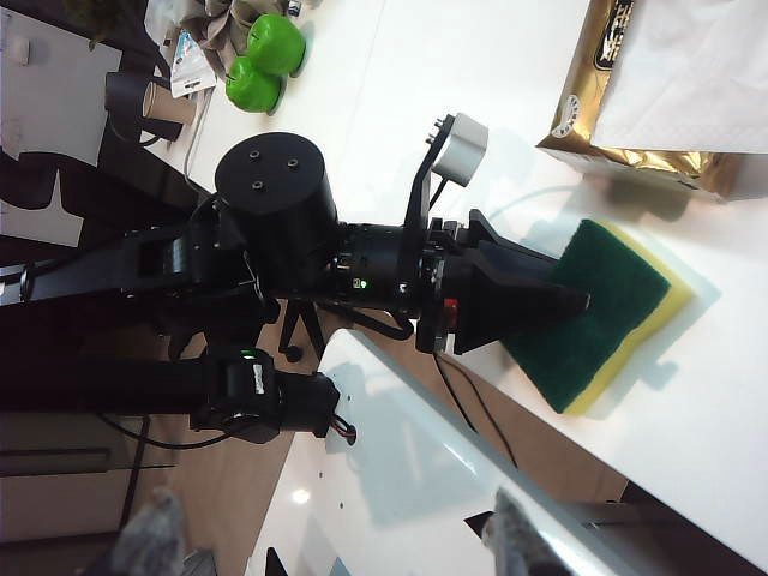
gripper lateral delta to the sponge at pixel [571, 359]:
right by 11.3 cm
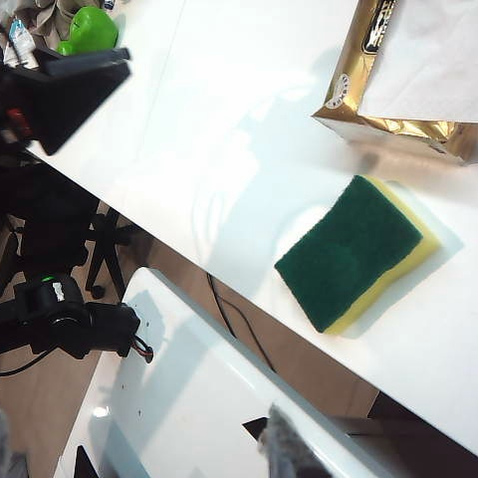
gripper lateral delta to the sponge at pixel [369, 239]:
right by 13.5 cm
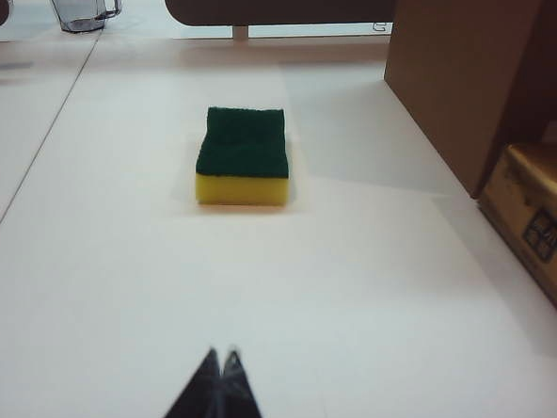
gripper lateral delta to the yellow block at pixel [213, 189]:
left by 3.1 cm
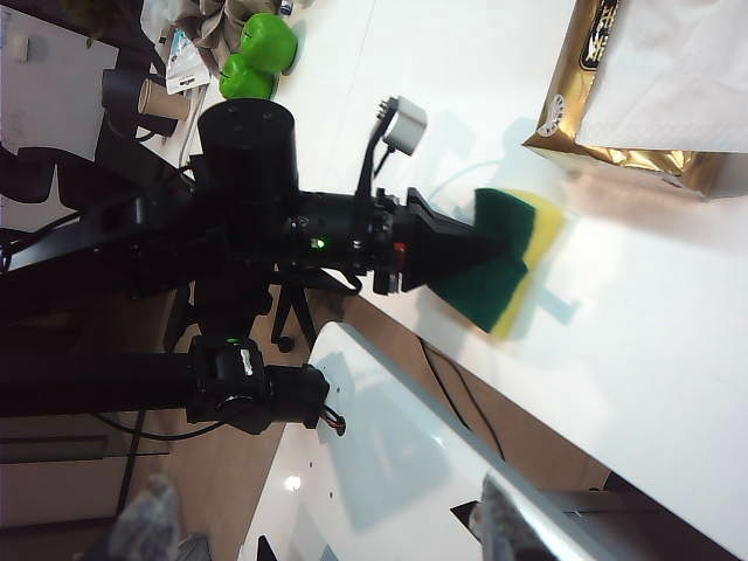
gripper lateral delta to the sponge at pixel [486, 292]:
right by 8.3 cm
